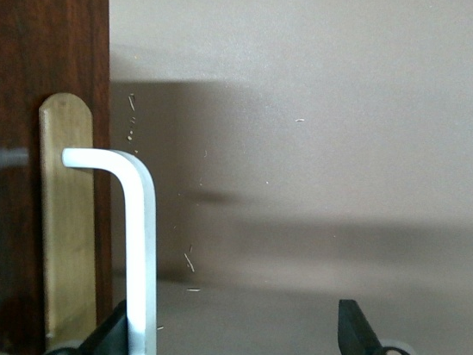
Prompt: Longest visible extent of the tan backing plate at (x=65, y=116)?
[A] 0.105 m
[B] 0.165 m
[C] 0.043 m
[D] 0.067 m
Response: [A] 0.105 m

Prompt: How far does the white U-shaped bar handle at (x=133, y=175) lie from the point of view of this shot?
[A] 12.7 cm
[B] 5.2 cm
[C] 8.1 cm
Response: [A] 12.7 cm

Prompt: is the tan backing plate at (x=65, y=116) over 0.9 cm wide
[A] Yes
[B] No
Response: [A] Yes

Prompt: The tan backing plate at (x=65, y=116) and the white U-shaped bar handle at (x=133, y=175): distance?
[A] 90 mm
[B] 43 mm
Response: [B] 43 mm

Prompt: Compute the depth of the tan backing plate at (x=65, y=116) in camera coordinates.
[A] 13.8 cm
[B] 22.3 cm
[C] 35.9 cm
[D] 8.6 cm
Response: [A] 13.8 cm

